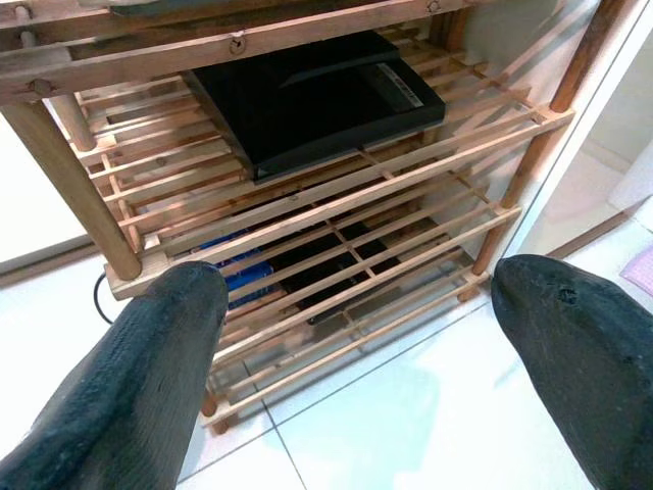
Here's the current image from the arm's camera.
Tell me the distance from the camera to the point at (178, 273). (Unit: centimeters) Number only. 8.6
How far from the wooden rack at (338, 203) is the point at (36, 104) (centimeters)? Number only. 26.5
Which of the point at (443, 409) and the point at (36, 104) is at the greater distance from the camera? point at (443, 409)
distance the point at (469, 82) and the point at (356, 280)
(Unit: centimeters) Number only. 37.2
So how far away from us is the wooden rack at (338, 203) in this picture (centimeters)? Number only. 42.4
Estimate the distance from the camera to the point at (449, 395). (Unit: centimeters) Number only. 74.3
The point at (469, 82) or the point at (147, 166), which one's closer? point at (147, 166)
